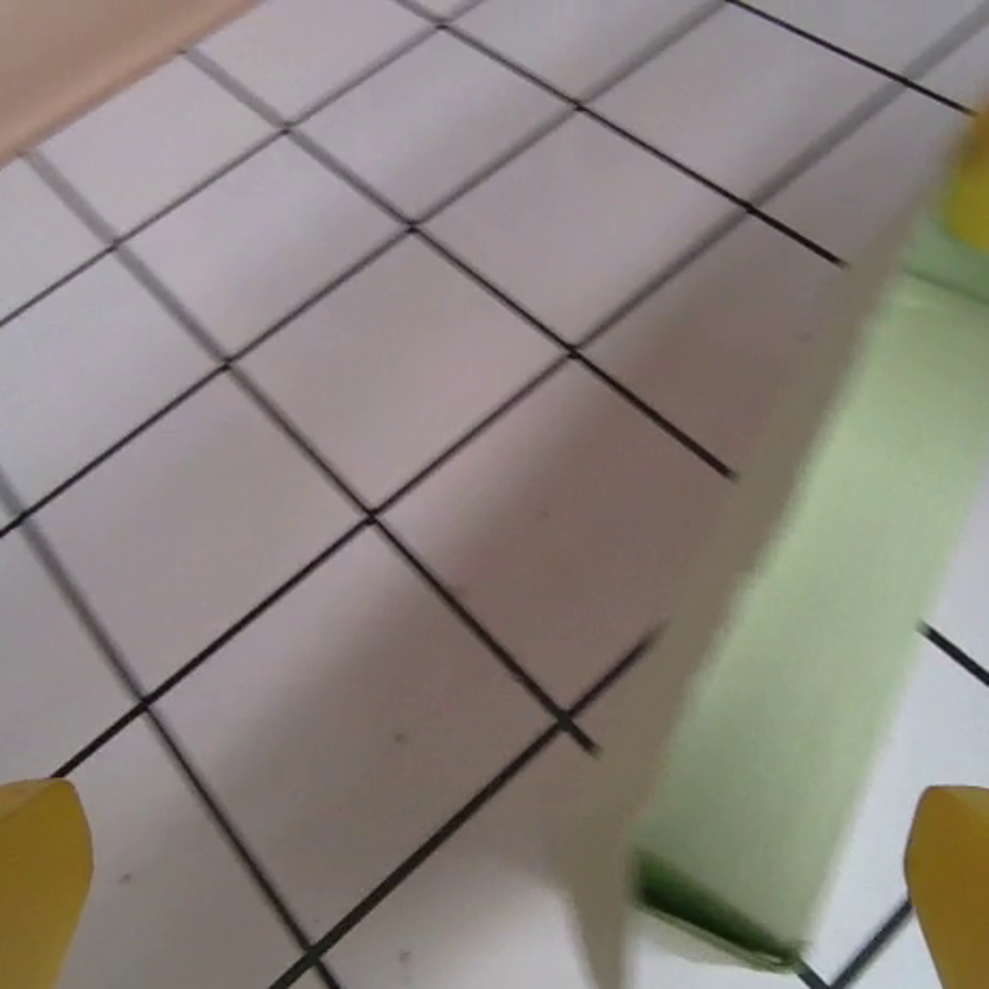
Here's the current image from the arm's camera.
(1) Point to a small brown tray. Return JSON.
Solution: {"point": null}
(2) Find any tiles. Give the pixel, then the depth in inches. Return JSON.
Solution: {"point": [340, 364], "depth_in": 13}
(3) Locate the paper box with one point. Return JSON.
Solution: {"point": [831, 641]}
